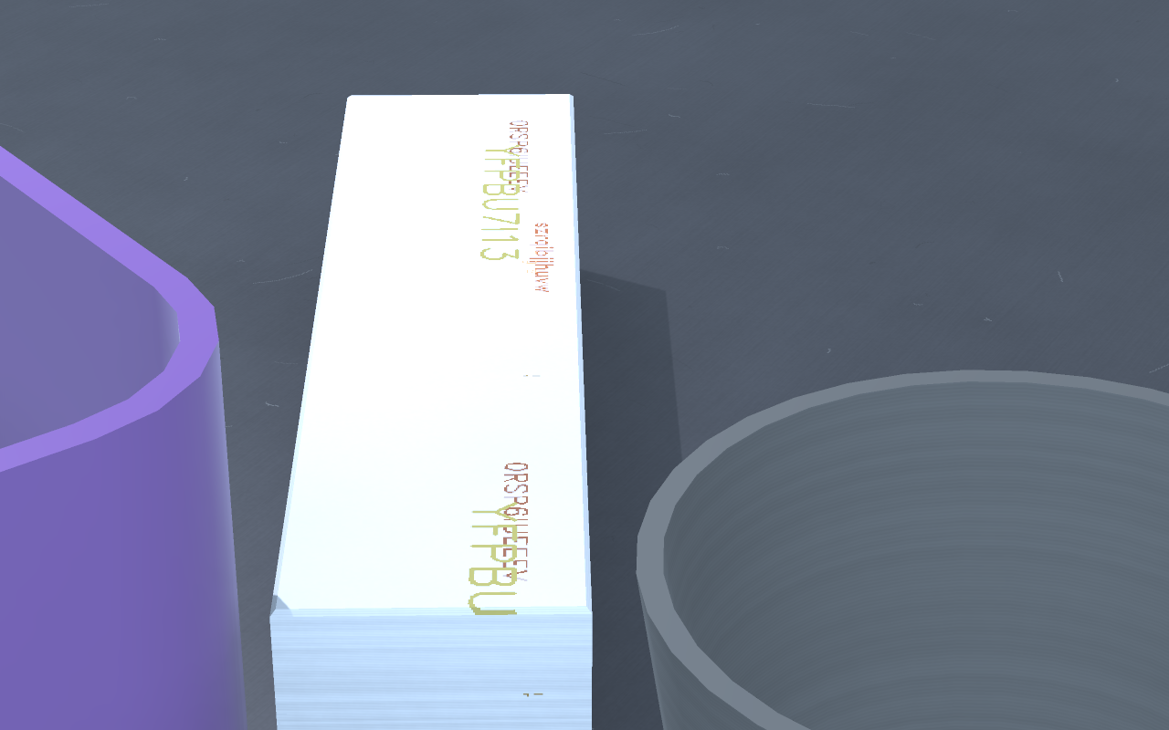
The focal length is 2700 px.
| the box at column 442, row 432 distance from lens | 418 millimeters |
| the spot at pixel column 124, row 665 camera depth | 355 millimeters |
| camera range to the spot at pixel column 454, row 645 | 378 millimeters |
